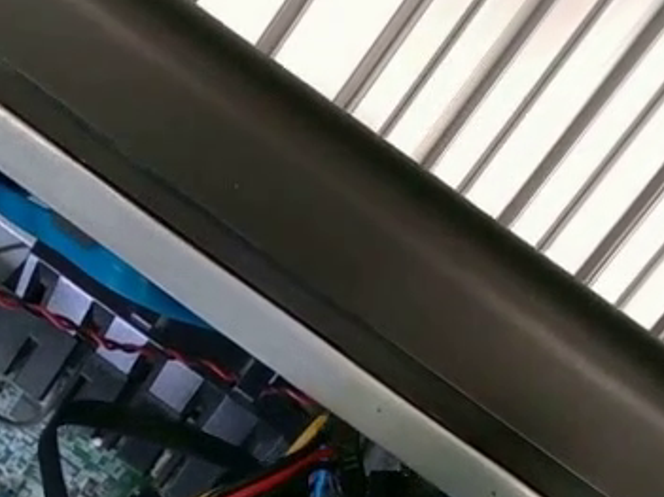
> Which sits further from the lens, the spot at pixel 383,84 or the spot at pixel 169,479?
the spot at pixel 383,84
> Let me know the depth of the spot at pixel 515,316.
14.5 cm
> From the camera's point of view, which is nearer: the spot at pixel 439,76 or the spot at pixel 324,320?
the spot at pixel 324,320
> how far is the spot at pixel 515,316 from the spot at pixel 439,76 in real life
18.7 cm
> From this vantage point, how far off is the spot at pixel 543,38?
30.9 cm
> Estimate how far from the lens the spot at pixel 477,135 is.
31.3 cm
